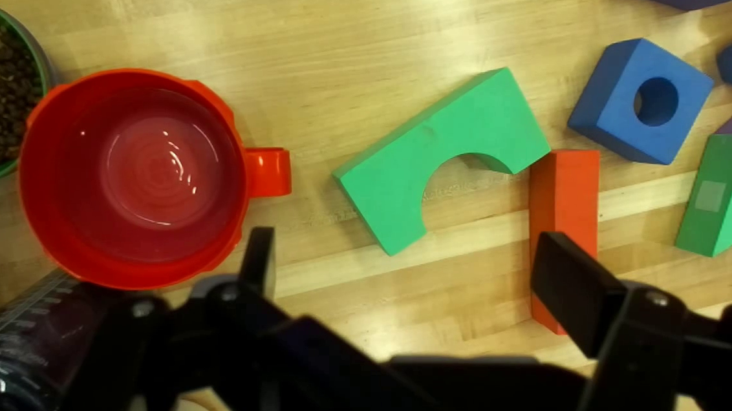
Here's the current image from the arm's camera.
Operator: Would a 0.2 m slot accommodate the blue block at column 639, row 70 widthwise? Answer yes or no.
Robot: Yes.
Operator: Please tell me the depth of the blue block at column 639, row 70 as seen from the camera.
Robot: 0.364 m.
